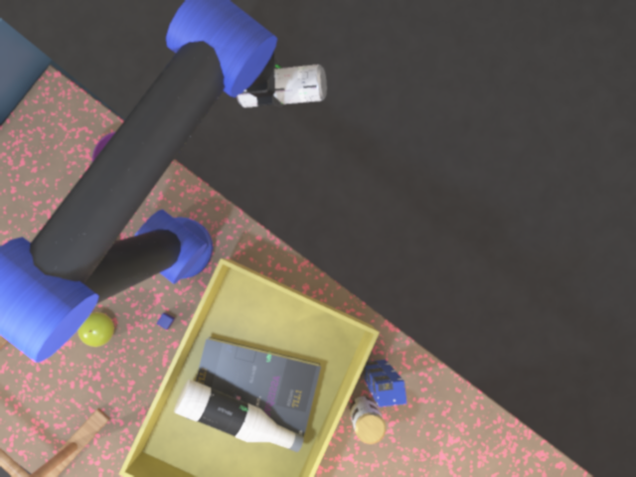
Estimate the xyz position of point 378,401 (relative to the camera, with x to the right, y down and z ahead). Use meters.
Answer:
(0.094, 0.256, 0.981)

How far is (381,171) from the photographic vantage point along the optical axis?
2.04 m

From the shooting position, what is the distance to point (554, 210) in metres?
2.05

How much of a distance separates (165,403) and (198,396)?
5.83 inches

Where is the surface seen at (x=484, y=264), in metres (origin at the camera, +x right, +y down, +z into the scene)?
(0.541, 0.086, 2.040)

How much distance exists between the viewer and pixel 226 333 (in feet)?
3.89

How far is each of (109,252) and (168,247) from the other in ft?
0.60

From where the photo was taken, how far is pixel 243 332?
1187mm

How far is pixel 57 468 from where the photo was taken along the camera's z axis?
1.16 metres

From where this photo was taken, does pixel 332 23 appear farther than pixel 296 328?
Yes

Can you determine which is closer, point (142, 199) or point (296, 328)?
point (142, 199)

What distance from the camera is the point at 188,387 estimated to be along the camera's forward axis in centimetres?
106.5

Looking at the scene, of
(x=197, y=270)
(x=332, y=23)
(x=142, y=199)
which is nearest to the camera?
(x=142, y=199)

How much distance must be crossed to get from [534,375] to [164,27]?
1.65 m

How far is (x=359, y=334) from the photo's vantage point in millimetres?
1193

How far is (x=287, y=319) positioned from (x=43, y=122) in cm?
59.7

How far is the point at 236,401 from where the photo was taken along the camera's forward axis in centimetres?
109.4

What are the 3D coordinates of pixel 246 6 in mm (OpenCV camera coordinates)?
(-232, -757, 2049)

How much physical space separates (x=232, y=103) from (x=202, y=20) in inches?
53.79

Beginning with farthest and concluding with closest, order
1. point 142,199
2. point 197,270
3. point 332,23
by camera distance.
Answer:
point 332,23, point 197,270, point 142,199

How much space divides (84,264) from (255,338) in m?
0.59

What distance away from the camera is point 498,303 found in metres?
2.04
